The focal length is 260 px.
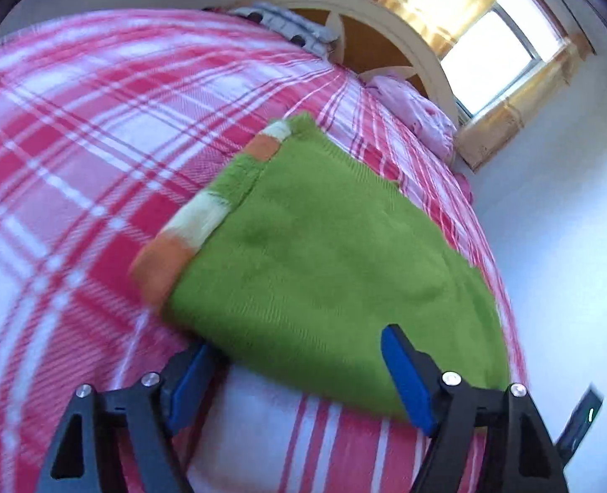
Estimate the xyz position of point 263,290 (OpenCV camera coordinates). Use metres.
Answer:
(-0.018, 0.020, 0.110)

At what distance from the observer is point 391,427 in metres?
0.112

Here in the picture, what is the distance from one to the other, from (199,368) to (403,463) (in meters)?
0.128

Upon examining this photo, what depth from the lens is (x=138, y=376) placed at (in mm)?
73

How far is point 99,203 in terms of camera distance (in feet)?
0.333

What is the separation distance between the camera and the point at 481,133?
1318mm

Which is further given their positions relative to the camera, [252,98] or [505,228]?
[505,228]

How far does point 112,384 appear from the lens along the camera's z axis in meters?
0.064

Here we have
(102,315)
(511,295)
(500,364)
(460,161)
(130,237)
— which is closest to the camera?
(102,315)

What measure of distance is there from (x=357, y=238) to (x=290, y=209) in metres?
0.057

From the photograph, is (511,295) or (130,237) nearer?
(130,237)

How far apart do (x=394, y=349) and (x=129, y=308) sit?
4.40 inches

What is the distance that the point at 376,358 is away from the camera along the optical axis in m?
0.123

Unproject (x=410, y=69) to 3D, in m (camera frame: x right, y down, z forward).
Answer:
(0.668, -1.129, 1.225)

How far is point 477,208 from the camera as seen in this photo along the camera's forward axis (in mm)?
1830

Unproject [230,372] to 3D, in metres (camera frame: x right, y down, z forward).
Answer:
(-0.031, 0.054, 0.097)

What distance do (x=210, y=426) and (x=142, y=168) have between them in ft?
0.476

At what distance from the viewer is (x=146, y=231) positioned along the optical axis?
0.366ft

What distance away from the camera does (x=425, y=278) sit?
206 millimetres

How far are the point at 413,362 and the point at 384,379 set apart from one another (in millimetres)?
48

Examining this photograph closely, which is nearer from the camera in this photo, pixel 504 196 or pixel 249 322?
pixel 249 322

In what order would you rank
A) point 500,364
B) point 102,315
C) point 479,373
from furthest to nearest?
point 500,364 > point 479,373 > point 102,315

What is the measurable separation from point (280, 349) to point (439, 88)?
180.7cm
